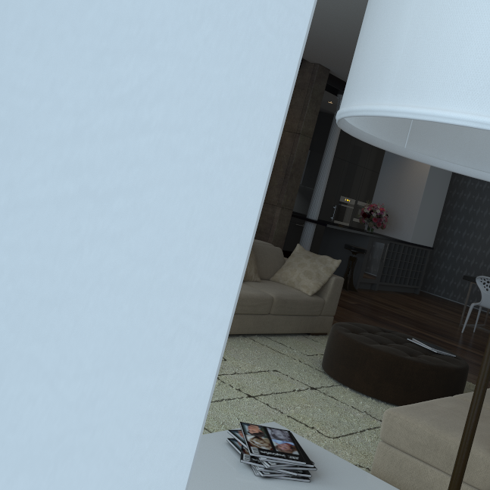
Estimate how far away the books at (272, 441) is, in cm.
264.0
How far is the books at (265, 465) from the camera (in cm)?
264.1
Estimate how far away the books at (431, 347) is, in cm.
508.3
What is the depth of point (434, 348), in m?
5.07
